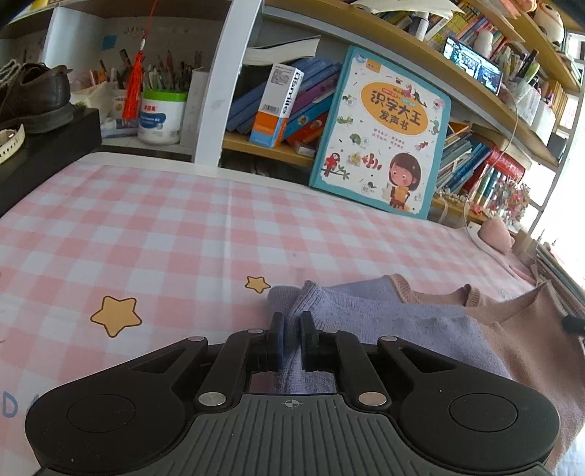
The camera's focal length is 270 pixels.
> Find the distance between pixel (167,221) and the camera. In inches, please. A rough figure will do. Tell me briefly.
About 10in from the camera.
> What's the distance from my viewpoint to pixel (439,212) in inches? A rough figure will do. Tell me briefly.
The camera is 22in from pixel (439,212).
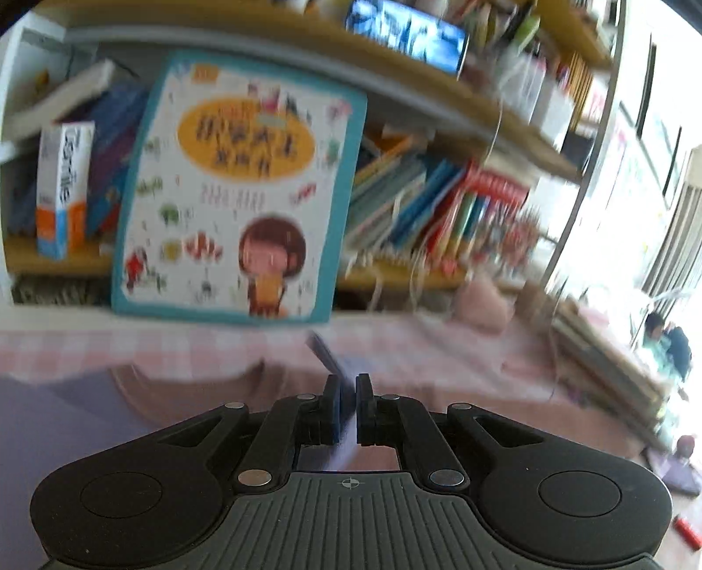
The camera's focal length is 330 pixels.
> Find the distance between pixel (497,322) and the camera. In inches, please. A rough figure will do. Tell me briefly.
About 19in from the camera.
> What's the distance from my viewpoint to pixel (313,270) in inches? A rough figure will do. Tell me briefly.
The camera is 14in from pixel (313,270).
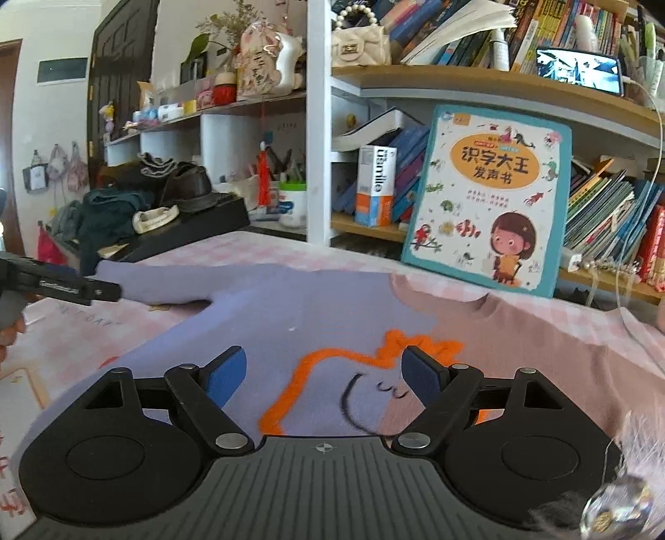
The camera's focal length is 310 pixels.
> Find the distance between pixel (237,288) and the camera. In inches, please. A rough figure will do. Tell me briefly.
About 14in from the camera.
> What's the distance from my viewpoint to pixel (213,69) in inches? A rough figure will do. Tell me briefly.
The camera is 37in from pixel (213,69).
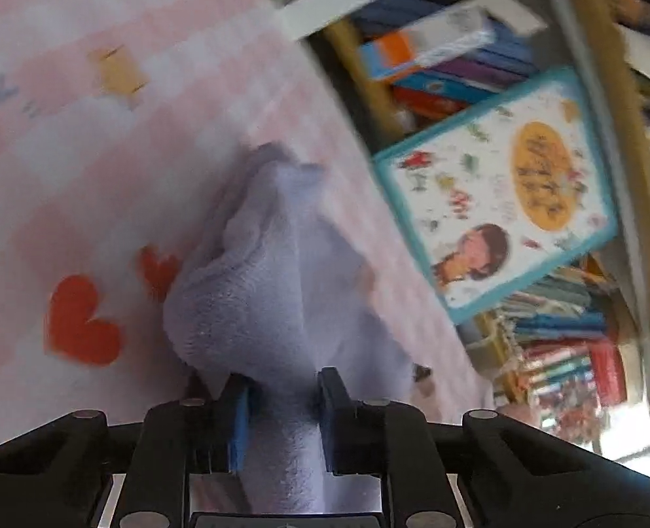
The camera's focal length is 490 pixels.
> Find the distance between pixel (258,334) and the camera. In inches, please. A rough figure will do. Tell me briefly.
About 5in from the camera.
> What's the distance from my viewpoint to pixel (414,278) in inches? A rough figure will do. Tell me briefly.
The camera is 22in from pixel (414,278).
